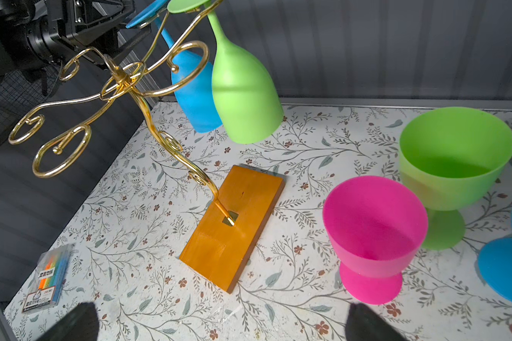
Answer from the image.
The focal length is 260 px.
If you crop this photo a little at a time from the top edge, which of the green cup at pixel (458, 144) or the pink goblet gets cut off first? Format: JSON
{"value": "the green cup"}

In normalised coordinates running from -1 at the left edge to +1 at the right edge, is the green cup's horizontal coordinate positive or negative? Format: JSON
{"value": "positive"}

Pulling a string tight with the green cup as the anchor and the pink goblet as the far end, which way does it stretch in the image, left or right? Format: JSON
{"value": "left"}

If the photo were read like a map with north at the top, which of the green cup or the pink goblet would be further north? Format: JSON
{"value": "the green cup"}

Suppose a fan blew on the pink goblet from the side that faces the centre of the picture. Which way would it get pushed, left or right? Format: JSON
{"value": "right"}

